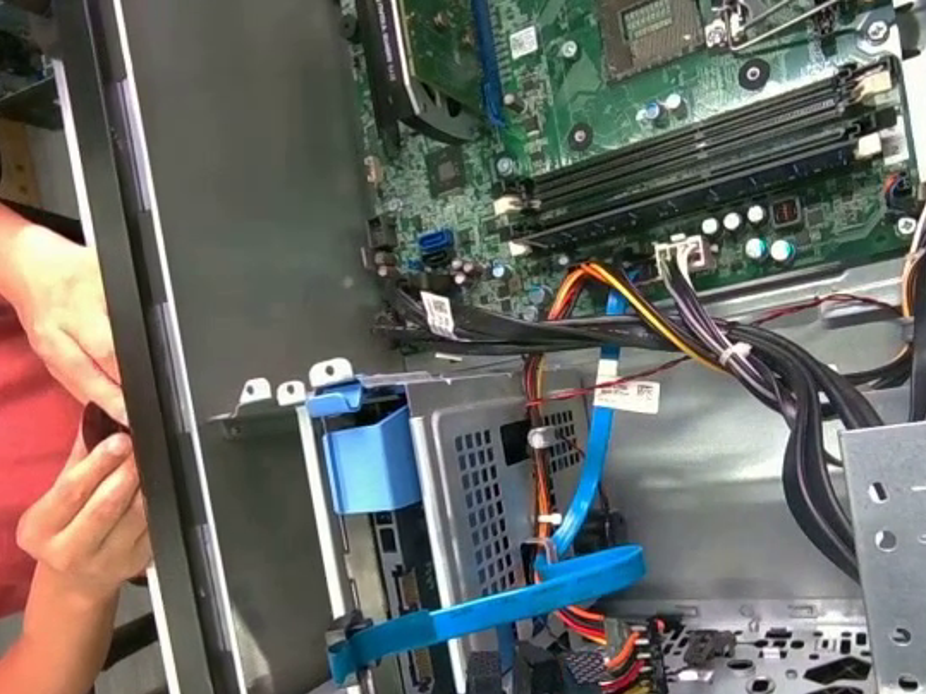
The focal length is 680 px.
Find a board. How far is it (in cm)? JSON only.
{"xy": [432, 184], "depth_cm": 34.9}
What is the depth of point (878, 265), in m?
0.27
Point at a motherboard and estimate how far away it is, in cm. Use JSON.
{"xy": [543, 136], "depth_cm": 31.8}
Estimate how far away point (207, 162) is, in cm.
26.1
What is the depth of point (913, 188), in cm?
24.9
